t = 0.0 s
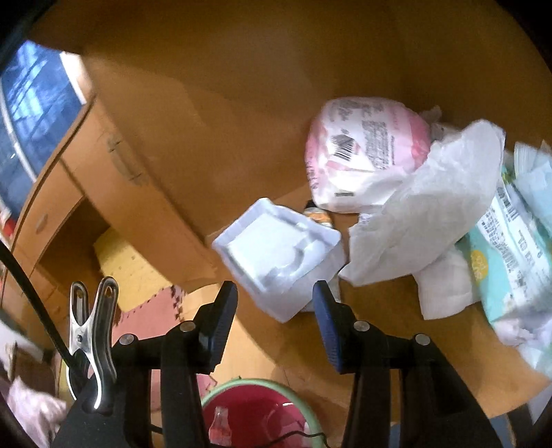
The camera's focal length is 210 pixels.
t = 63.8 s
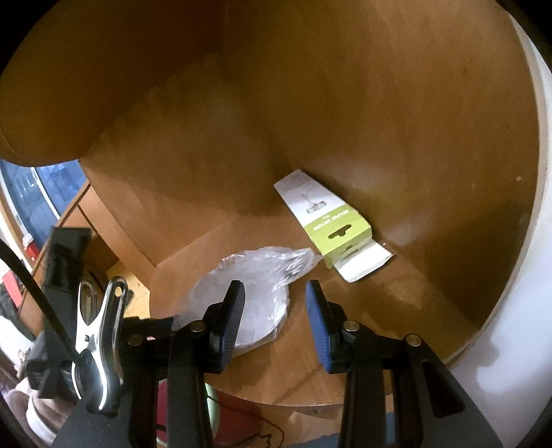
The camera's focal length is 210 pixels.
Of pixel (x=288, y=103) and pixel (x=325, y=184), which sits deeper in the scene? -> Pixel (x=325, y=184).
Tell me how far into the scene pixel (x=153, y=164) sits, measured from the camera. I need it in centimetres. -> 34.7 centimetres.
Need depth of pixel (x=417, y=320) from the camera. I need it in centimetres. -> 12.1 centimetres.
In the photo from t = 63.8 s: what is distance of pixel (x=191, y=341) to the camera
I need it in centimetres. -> 6.8 centimetres.
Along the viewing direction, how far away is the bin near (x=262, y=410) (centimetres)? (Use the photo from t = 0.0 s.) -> 42.2 centimetres.
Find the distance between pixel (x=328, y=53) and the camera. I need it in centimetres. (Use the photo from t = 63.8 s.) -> 10.0 centimetres.
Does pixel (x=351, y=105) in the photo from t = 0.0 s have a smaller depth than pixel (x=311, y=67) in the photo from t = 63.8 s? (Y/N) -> N.
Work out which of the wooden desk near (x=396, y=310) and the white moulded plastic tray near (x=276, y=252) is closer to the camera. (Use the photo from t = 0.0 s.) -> The wooden desk.
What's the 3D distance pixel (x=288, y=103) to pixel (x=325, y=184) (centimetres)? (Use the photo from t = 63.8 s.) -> 11.9 centimetres.
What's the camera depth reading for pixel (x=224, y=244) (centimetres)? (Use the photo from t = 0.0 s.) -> 20.6 centimetres.
